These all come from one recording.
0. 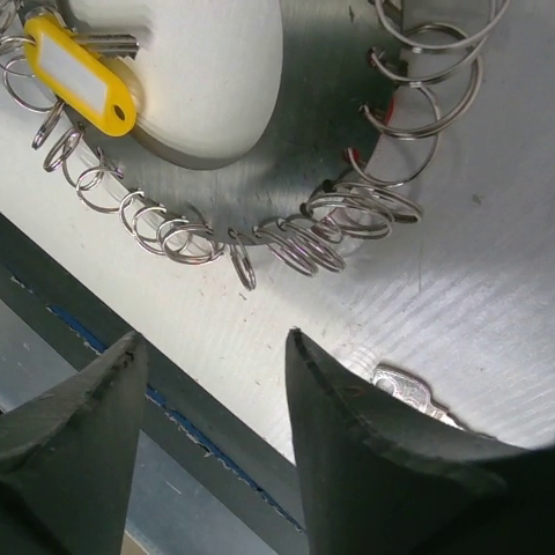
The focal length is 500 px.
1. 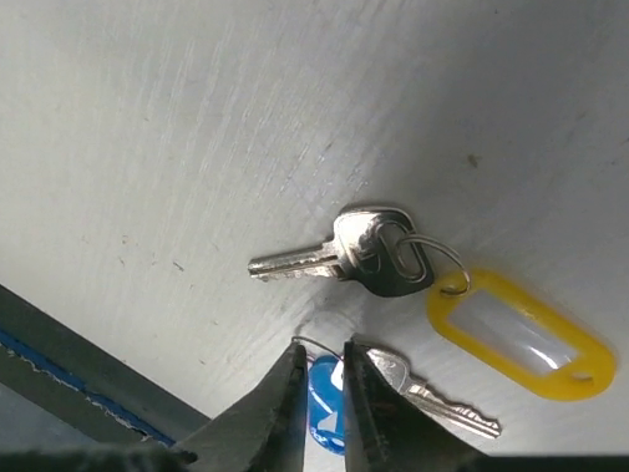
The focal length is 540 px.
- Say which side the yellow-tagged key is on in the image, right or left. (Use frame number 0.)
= left
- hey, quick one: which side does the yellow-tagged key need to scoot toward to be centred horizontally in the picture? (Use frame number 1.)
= left
